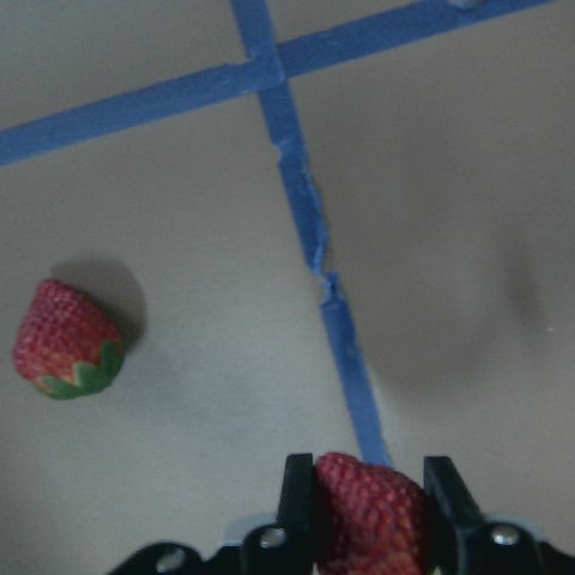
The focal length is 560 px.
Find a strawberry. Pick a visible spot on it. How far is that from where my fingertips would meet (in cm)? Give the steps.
Where the fingertips would meet: pixel (369, 489), depth ≈ 16.0 cm
Strawberry: pixel (66, 352), depth ≈ 16.4 cm
Ahead = object depth − fingertip depth = 16.4 − 16.0 = 0.4 cm
Right of the fingertips ≈ -8.9 cm
Down from the fingertips ≈ -3.9 cm
Total distance = √(ahead² + right² + down²) = √(0.4² + (-8.9)² + (-3.9)²) = 9.7 cm
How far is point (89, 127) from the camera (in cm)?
17.2
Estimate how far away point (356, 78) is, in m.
0.16
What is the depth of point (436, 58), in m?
0.16
